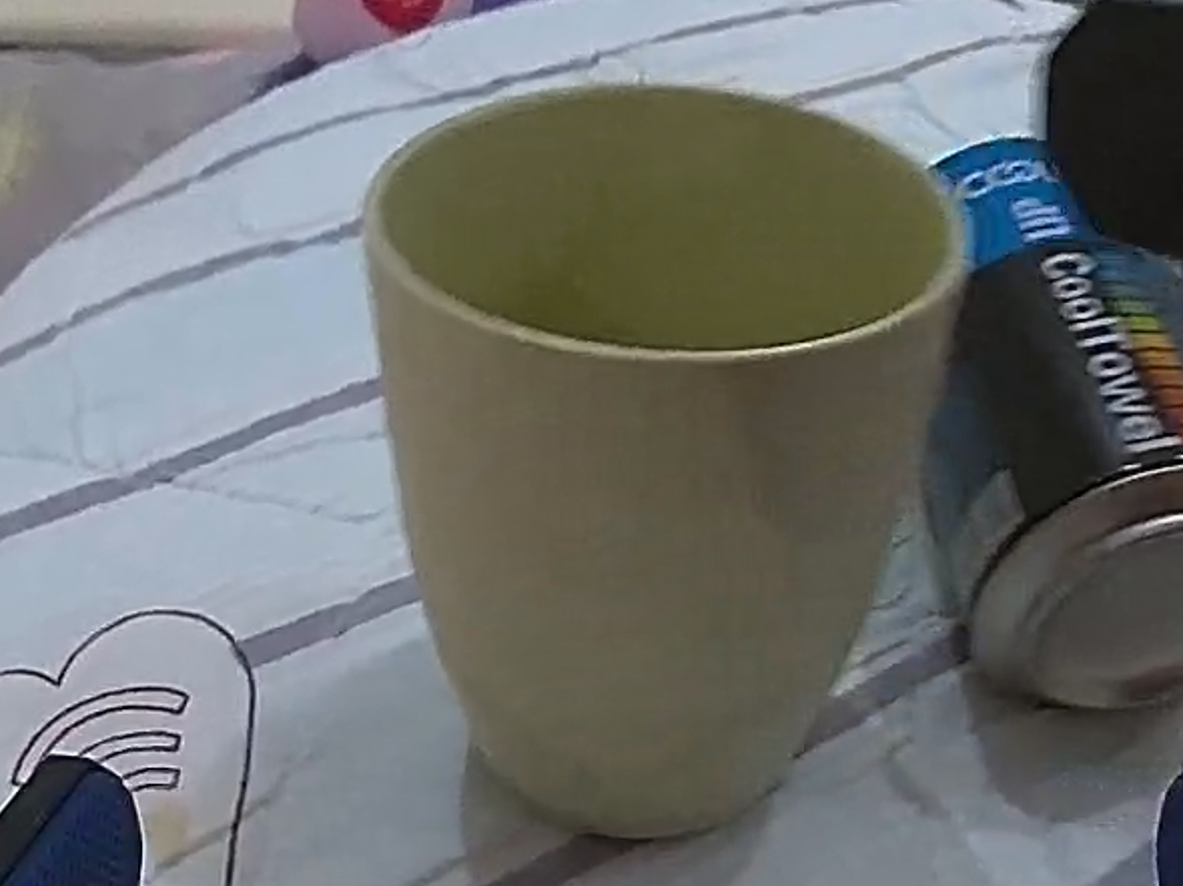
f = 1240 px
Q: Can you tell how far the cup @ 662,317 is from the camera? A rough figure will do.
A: 8 in
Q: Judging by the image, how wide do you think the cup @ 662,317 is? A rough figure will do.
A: 3 in
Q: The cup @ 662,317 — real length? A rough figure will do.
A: 4 in
